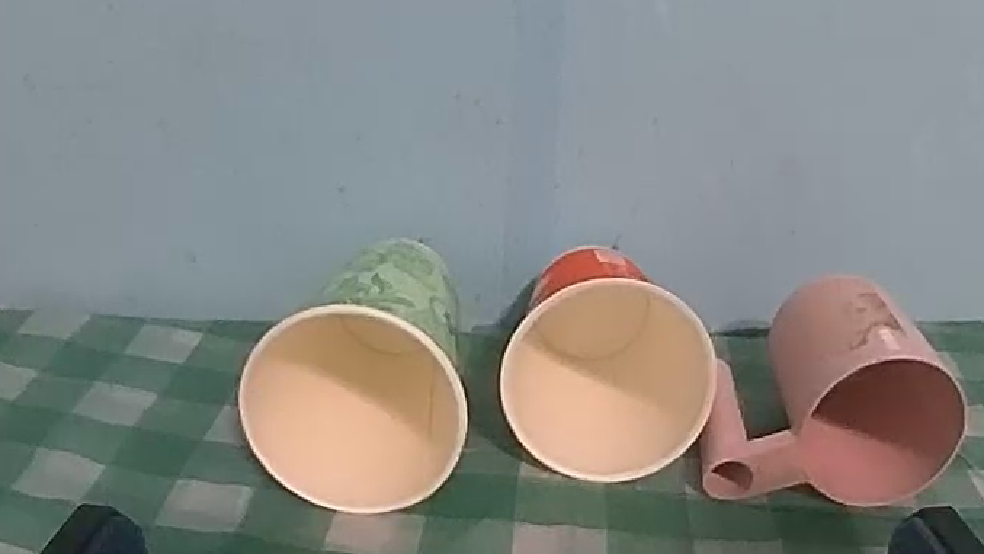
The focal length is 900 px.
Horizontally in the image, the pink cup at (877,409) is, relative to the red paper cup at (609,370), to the right.
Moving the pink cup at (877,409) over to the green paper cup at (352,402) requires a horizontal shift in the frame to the left.
